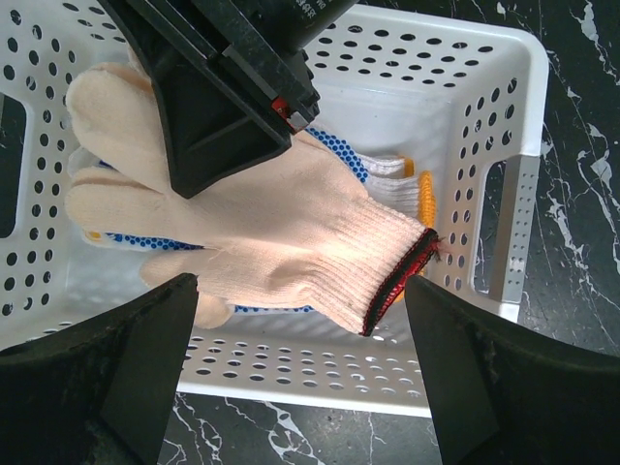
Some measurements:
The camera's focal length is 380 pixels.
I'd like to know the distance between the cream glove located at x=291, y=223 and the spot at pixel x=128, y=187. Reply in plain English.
I get 10 cm.

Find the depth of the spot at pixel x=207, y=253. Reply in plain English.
23 cm from the camera.

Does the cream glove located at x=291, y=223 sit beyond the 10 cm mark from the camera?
Yep

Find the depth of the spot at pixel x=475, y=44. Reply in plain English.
Depth: 21 cm.

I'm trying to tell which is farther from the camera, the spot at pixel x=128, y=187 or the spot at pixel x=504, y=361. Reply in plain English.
The spot at pixel x=128, y=187 lies farther out.

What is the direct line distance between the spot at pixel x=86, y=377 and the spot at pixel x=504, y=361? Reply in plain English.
Best guess: 8 cm.

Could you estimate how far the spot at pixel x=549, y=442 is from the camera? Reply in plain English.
Roughly 6 cm from the viewpoint.

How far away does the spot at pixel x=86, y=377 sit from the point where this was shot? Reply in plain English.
Close to 7 cm.

